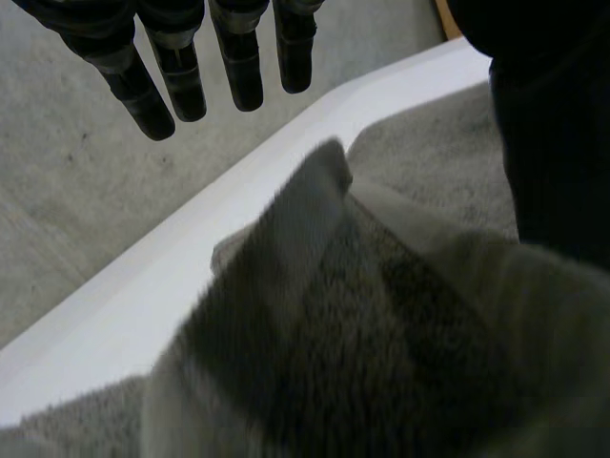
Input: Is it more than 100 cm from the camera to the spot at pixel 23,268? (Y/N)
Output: N
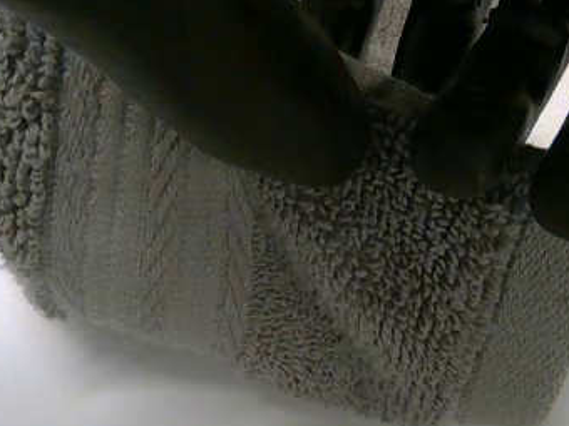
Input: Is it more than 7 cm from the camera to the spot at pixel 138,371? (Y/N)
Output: Y
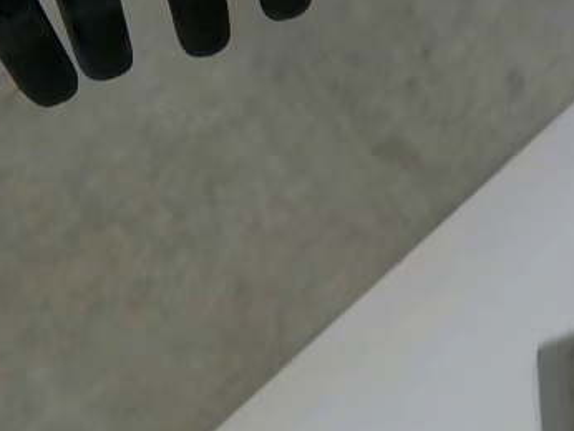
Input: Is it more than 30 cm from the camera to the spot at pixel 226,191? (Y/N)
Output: Y
